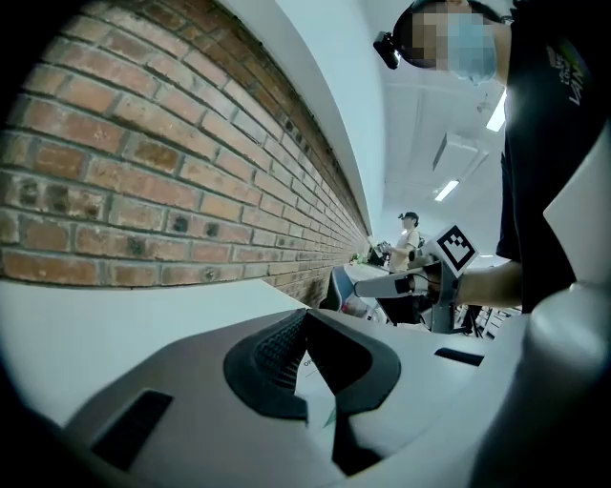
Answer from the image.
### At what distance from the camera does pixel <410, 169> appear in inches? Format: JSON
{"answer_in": 106.9}

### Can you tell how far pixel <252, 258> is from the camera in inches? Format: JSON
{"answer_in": 18.4}

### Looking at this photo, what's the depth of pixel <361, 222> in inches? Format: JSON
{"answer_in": 86.0}

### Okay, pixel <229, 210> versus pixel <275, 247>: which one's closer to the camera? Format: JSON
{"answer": "pixel <229, 210>"}

